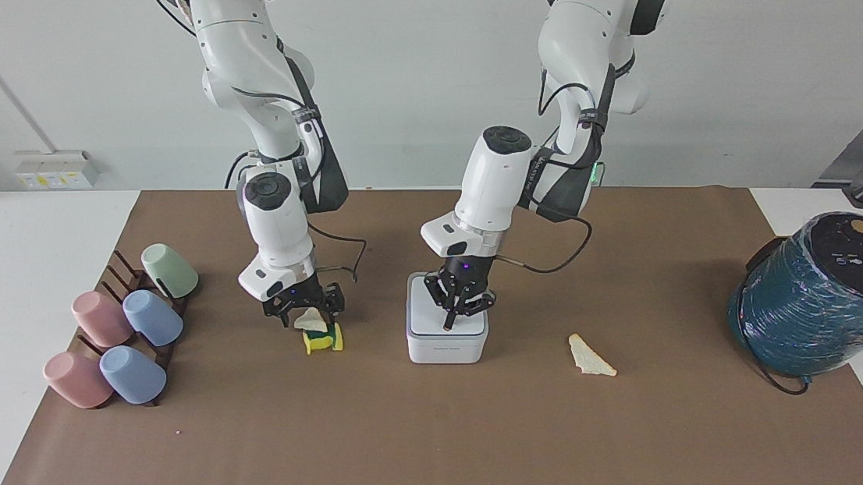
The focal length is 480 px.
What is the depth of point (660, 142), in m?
1.948
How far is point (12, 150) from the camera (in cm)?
182.7
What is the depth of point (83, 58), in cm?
155.9
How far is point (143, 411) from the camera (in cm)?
88.4
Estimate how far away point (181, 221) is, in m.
1.168
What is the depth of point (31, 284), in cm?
104.4
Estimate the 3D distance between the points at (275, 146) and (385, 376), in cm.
68.7
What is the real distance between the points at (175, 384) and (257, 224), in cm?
41.6
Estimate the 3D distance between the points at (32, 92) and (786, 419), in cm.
235.4
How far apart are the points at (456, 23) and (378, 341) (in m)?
1.110
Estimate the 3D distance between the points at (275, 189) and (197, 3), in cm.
30.1
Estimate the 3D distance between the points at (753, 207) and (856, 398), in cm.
51.4
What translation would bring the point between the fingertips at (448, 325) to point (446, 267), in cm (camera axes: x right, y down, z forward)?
-0.5, -10.3, -9.0
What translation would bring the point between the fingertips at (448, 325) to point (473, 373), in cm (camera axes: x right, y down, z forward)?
5.2, 10.3, 8.0
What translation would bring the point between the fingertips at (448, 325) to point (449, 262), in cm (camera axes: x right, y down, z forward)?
-0.1, -11.0, -10.2
